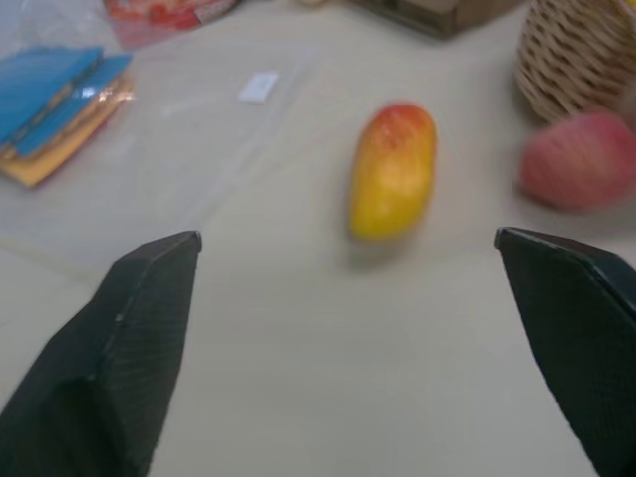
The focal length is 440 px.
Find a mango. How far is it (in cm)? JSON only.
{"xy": [396, 149], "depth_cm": 27.3}
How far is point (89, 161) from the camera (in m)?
0.379
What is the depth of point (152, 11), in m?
0.613
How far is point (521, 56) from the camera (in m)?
0.336
